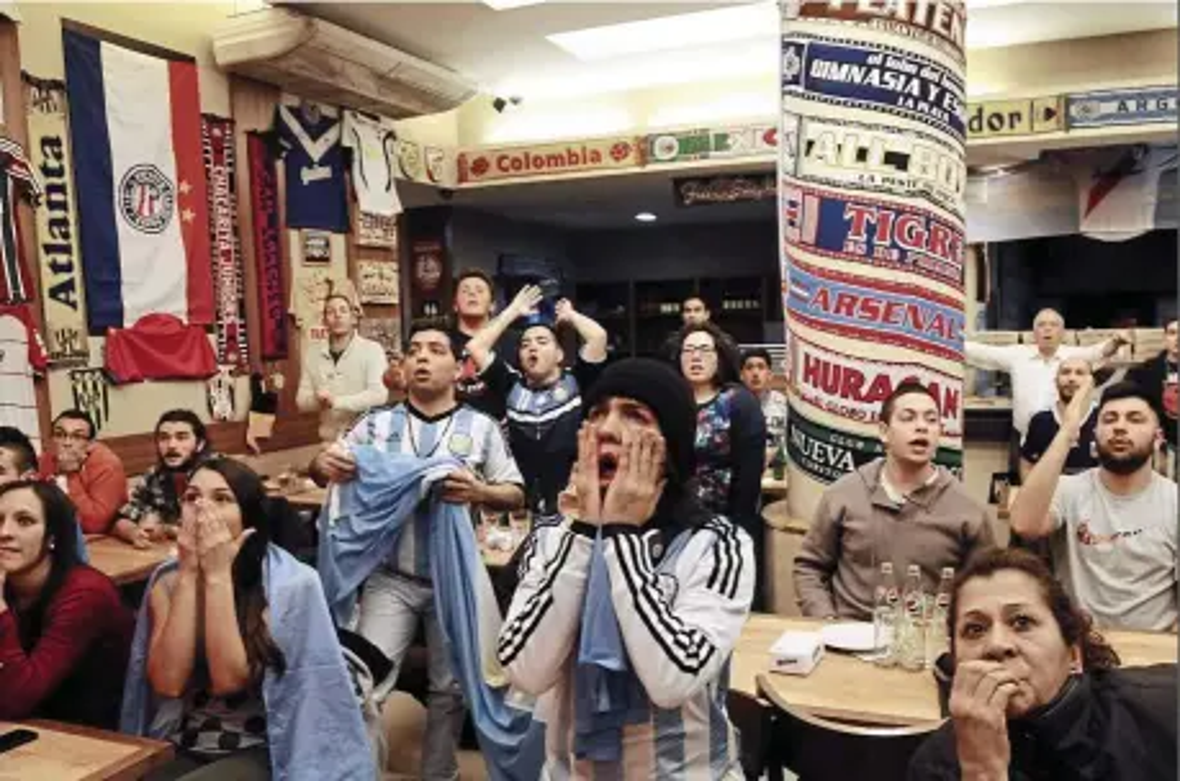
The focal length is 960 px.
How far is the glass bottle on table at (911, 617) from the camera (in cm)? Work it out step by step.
Opposite edges: (911, 564), (910, 669)
Actual span ~ 25.1 cm
Span in the image = sqrt((911 - 910)**2 + (669 - 564)**2) = 105 px
Distance from the camera = focal length * actual span / span in the image = 960 * 25.1 / 105 = 229.5 cm
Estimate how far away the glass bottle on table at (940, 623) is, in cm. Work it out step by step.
Opposite edges: (942, 567), (933, 663)
Actual span ~ 23.0 cm
Span in the image = sqrt((942 - 933)**2 + (663 - 567)**2) = 96 px
Distance from the camera = focal length * actual span / span in the image = 960 * 23.0 / 96 = 230.0 cm
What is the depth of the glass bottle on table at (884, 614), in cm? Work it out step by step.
Opposite edges: (887, 561), (883, 664)
Actual span ~ 25.5 cm
Span in the image = sqrt((887 - 883)**2 + (664 - 561)**2) = 103 px
Distance from the camera = focal length * actual span / span in the image = 960 * 25.5 / 103 = 237.7 cm
